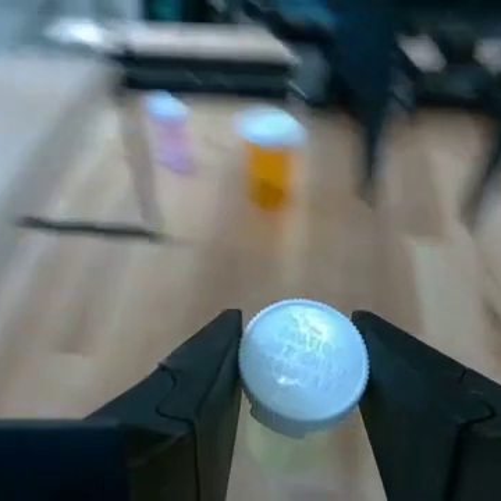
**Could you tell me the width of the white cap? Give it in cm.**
2.6 cm.

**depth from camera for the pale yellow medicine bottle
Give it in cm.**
8.6 cm.

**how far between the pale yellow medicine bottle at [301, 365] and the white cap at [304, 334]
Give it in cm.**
0.7 cm.

